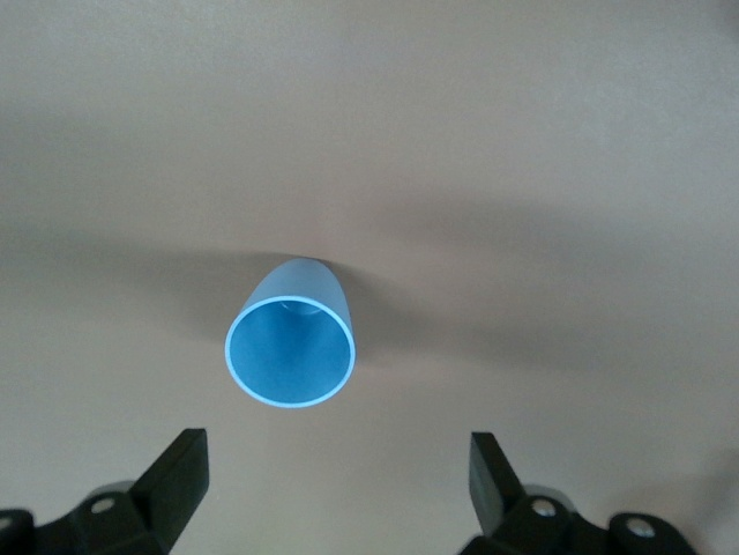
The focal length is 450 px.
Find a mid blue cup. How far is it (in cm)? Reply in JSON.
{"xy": [291, 352], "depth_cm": 32.7}
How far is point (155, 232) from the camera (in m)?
0.346
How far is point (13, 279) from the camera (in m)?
0.358
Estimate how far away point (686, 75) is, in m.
0.310
